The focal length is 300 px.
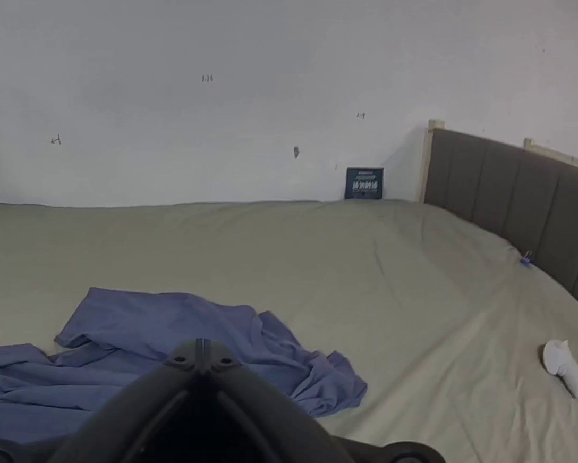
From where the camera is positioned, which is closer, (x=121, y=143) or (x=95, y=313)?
(x=95, y=313)

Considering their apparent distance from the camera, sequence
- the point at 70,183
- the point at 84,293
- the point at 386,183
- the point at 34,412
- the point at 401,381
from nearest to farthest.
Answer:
1. the point at 34,412
2. the point at 401,381
3. the point at 84,293
4. the point at 70,183
5. the point at 386,183

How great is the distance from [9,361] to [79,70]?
3.451 feet

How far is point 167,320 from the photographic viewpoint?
45.5 centimetres

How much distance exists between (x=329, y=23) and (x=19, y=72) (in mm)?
1272

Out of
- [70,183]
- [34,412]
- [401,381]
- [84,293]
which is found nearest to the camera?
[34,412]

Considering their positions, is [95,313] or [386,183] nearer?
[95,313]

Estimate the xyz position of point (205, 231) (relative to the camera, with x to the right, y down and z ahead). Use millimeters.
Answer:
(-237, 1, 838)

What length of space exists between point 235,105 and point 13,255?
0.897m

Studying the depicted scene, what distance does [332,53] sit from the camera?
3.412 feet

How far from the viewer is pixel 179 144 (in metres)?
1.040

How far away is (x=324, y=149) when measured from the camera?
118.0cm

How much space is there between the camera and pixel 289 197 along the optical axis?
1.221 meters

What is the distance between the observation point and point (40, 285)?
48.4 centimetres

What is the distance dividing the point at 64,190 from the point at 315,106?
1084mm

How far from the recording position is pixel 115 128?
957 millimetres

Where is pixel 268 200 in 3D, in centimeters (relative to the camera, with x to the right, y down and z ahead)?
(-8.2, -12.2, 120.4)

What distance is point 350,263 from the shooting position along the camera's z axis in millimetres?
718

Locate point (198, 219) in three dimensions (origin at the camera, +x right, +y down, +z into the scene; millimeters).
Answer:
(-281, -36, 917)

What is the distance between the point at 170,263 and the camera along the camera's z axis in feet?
2.131

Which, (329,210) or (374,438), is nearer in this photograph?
(374,438)

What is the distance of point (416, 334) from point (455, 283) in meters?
0.225

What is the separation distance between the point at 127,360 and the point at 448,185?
1.167 metres
